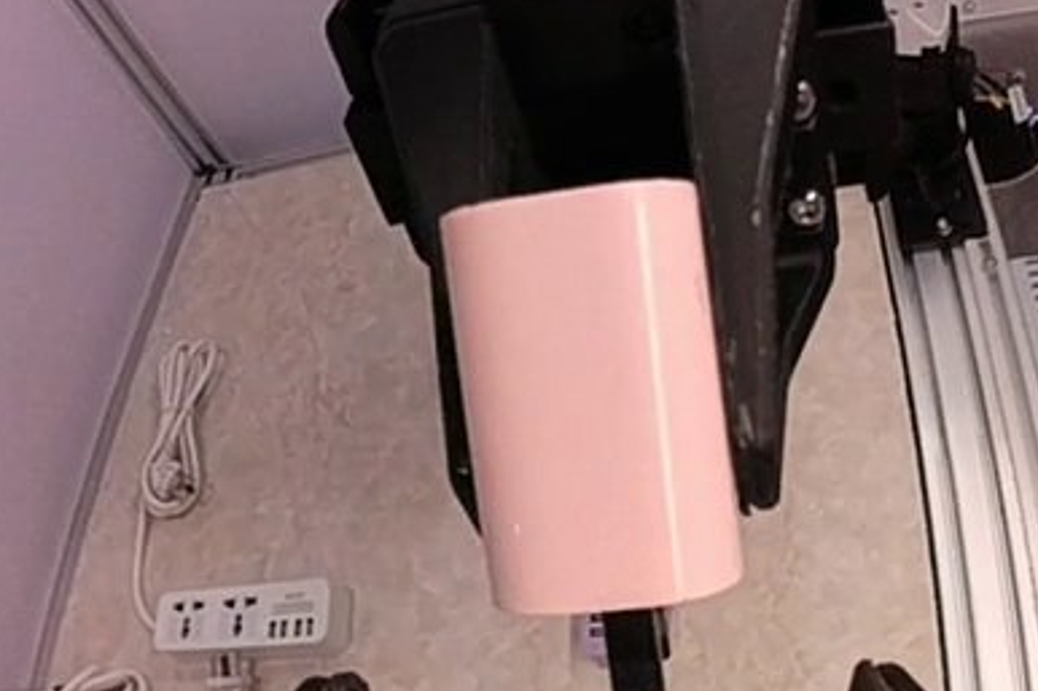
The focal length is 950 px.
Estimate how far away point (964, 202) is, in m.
0.695
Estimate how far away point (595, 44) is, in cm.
15.2
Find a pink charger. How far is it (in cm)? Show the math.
Pixel: (576, 286)
Endpoints: (465, 417), (719, 384)
Apparent size = sqrt((719 - 465)**2 + (417 - 384)**2) = 256 px
Actual size ~ 2.7 cm
Distance = focal length * actual size / apparent size = 950 * 2.7 / 256 = 10.0 cm
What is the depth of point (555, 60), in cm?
15.5
